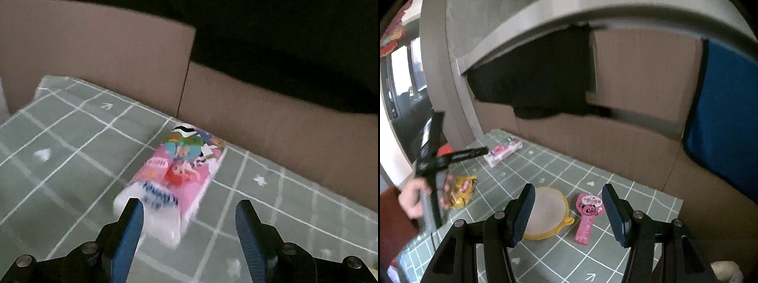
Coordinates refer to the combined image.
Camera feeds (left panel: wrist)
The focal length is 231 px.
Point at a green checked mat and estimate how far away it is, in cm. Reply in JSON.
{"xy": [38, 175], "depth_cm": 16.5}
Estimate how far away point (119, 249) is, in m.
0.076
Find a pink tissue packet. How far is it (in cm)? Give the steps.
Pixel: (174, 184)
Opposite edges: (141, 166), (201, 199)
Size in pixels = √((201 − 141)² + (199 − 166)²) = 68 px
Real size ≈ 5.3 cm
Depth = focal length × real size ÷ size in pixels = 231 × 5.3 ÷ 68 = 18.0 cm
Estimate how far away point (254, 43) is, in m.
0.184
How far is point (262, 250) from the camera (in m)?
0.076
